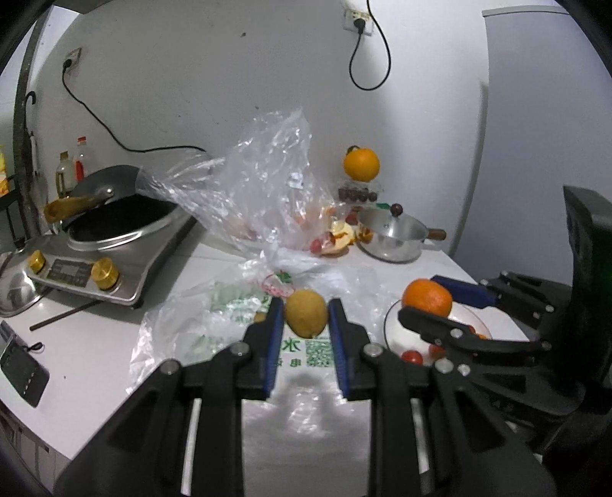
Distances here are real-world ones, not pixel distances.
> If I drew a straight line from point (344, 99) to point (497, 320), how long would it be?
66.2 centimetres
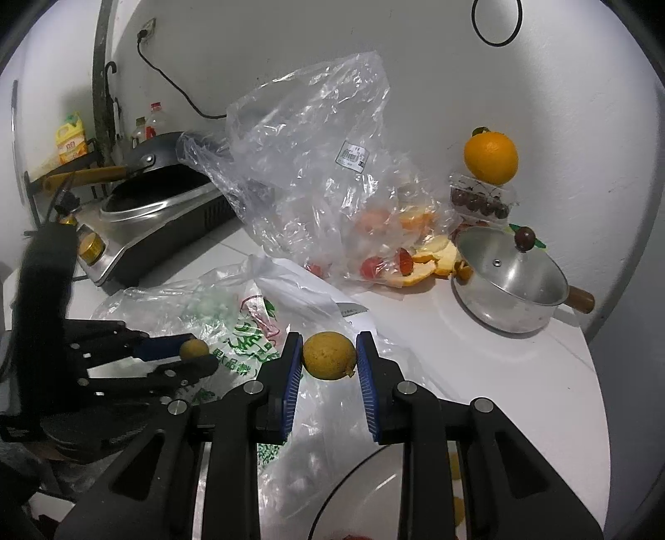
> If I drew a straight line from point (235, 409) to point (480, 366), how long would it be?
23.6 centimetres
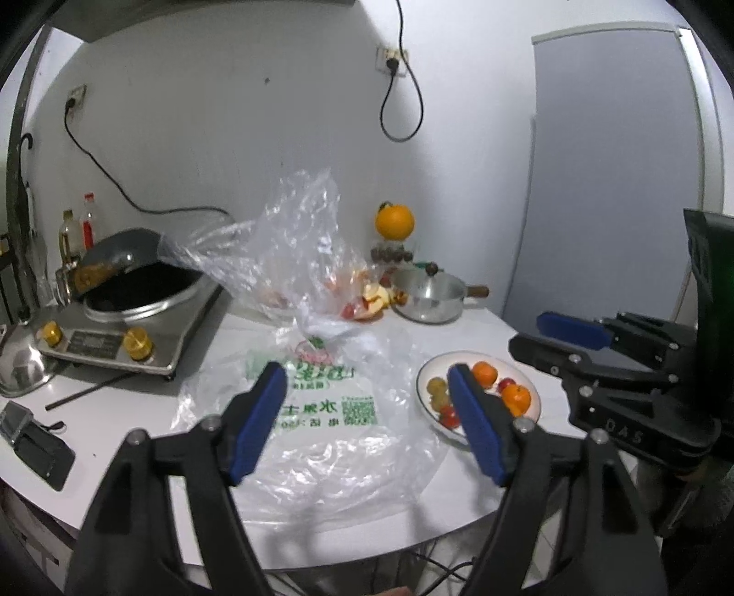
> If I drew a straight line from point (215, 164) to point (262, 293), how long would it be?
39.4 centimetres
